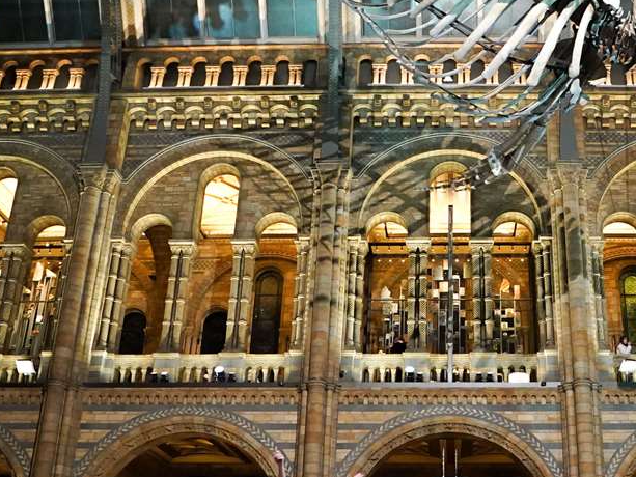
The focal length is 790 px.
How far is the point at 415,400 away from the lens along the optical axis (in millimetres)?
13298

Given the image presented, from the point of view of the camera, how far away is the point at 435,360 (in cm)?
1389

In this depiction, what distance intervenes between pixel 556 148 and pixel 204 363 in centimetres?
769

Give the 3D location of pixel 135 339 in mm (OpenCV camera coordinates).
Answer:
(-4080, 2394, 19184)

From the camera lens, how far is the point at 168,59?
703 inches

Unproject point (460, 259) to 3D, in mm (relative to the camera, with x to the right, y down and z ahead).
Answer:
(2812, 424, 15296)

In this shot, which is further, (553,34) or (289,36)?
(289,36)

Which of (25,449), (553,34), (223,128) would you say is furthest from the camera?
(223,128)

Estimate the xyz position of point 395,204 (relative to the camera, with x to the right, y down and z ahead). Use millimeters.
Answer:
(1566, -632, 15463)

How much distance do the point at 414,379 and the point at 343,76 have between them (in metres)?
6.58

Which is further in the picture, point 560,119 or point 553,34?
point 560,119

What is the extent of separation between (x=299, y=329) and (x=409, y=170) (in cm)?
387

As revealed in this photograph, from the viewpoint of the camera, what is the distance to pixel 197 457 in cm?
1711

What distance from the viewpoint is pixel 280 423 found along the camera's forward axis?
44.6 feet

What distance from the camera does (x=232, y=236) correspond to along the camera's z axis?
629 inches

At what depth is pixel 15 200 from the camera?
1666 cm

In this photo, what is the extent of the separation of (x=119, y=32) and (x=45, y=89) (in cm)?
195

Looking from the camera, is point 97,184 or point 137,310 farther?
point 137,310

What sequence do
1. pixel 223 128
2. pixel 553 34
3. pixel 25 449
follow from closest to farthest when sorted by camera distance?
pixel 553 34 → pixel 25 449 → pixel 223 128

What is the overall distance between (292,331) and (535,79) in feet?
30.3

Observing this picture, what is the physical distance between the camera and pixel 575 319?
13184 mm

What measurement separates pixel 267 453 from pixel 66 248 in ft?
18.2

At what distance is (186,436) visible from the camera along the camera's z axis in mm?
14258
